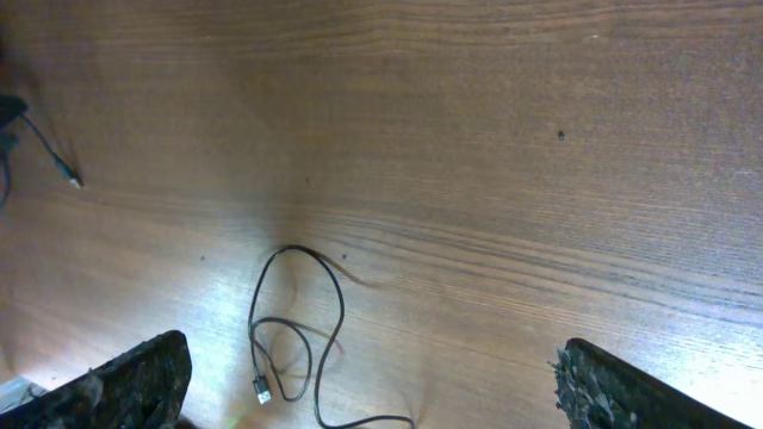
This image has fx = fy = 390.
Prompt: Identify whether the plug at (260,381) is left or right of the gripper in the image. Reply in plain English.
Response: The plug at (260,381)? left.

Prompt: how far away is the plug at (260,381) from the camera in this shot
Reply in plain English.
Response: 17.3in or so.

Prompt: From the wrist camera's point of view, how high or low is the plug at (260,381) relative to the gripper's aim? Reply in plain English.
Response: A correction of 11.3in down.

